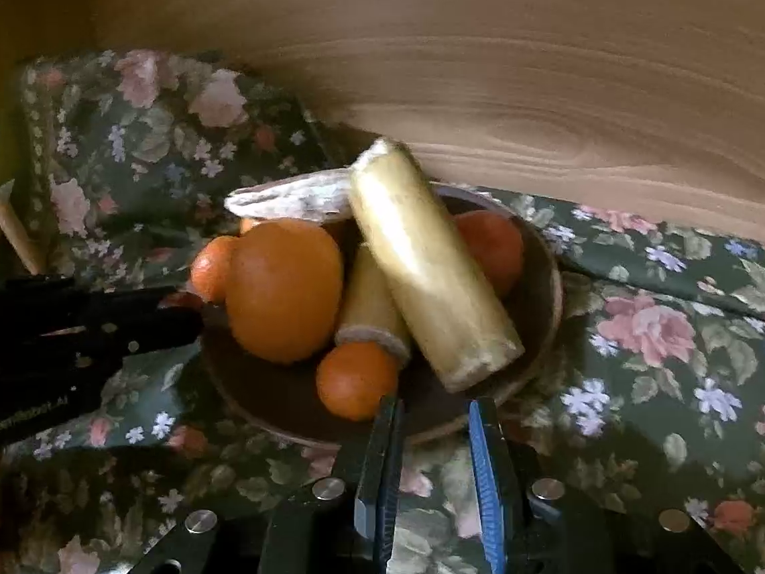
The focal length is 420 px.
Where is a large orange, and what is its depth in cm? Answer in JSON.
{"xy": [285, 275], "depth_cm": 15.8}
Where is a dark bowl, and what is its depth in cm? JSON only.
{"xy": [274, 397], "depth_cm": 17.4}
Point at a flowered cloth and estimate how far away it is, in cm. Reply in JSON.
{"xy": [721, 397], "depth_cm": 17.2}
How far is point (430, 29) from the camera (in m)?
0.235
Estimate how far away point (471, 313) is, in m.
0.156
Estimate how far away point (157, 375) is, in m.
0.201
